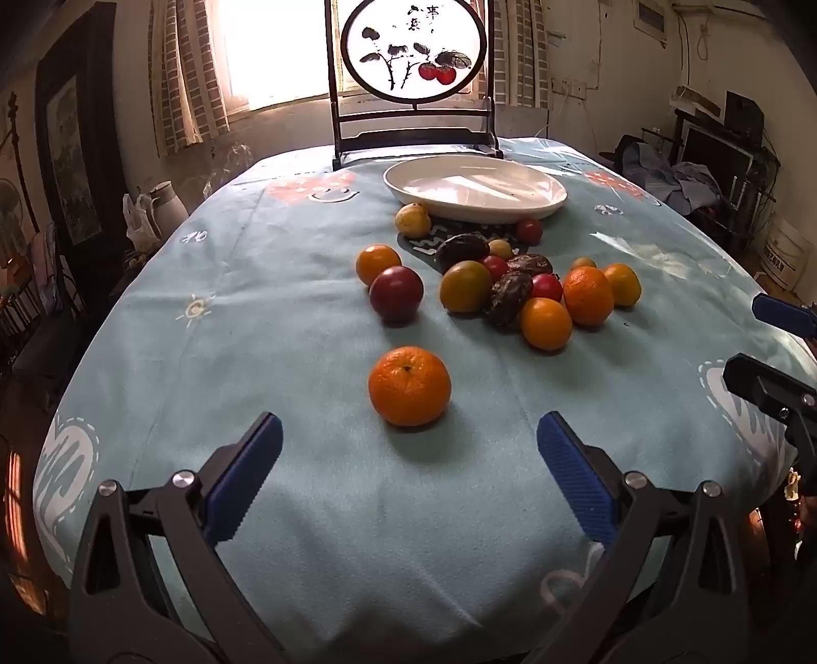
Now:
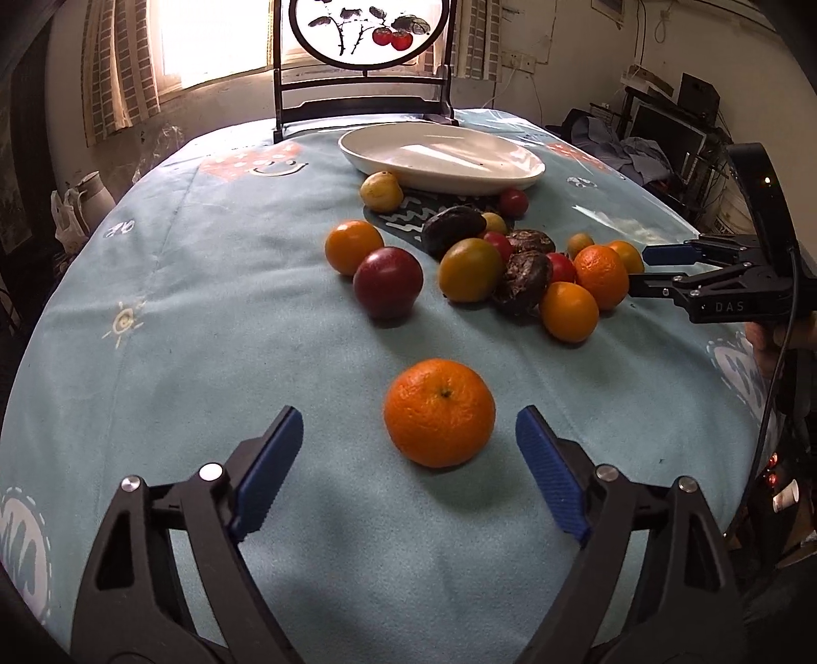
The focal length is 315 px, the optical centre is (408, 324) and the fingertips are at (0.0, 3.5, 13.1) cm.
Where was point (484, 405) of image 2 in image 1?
[437, 381]
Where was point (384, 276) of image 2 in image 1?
[392, 287]
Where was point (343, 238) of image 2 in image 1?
[368, 258]
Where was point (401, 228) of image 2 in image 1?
[425, 252]
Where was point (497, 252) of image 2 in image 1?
[487, 272]
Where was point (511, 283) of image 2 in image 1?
[493, 297]
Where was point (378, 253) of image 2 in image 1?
[390, 270]
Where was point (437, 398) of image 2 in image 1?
[401, 369]
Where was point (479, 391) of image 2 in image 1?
[433, 370]
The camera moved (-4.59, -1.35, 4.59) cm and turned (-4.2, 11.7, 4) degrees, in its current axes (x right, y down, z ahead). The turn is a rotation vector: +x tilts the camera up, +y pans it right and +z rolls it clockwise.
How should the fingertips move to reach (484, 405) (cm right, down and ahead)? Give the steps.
In image 1: (437, 381)
Lens distortion: small
With the camera's turn undone = (437, 381) rotated by (4.2, -11.7, -4) degrees = (376, 358)
Shift in x = 376 - 484 = -108 px
Pixels from centre = 376 - 408 = -32 px
Depth = (focal length * move right - pixels from centre * move ahead) / shift = (315 * (-4.59) - (-32) * 4.59) / (-108) = (-1445.85 - (-146.88)) / (-108) = -1298.97 / (-108) = 12.0 cm
Right of the camera ≈ 3.0 cm
Down from the camera ≈ 3.2 cm
From the fingertips = (right, down, depth) - fingertips = (3.0, 3.2, 12.0) - (0.0, 3.5, 13.1) = (3.0, -0.3, -1.1) cm
Between the fingers? maybe
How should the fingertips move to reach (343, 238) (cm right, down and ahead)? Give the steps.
In image 1: (368, 258)
Lens distortion: small
With the camera's turn undone = (368, 258) rotated by (4.2, -11.7, -4) degrees = (293, 235)
Shift in x = 293 - 343 = -50 px
Pixels from centre = 293 - 408 = -115 px
Depth = (focal length * move right - pixels from centre * move ahead) / shift = (315 * (-4.59) - (-115) * 4.59) / (-50) = (-1445.85 - (-527.85)) / (-50) = -918 / (-50) = 18.4 cm
Right of the camera ≈ -4.0 cm
Down from the camera ≈ -5.2 cm
From the fingertips = (right, down, depth) - fingertips = (-4.0, -5.2, 18.4) - (0.0, 3.5, 13.1) = (-4.0, -8.7, 5.3) cm
Between the fingers? no
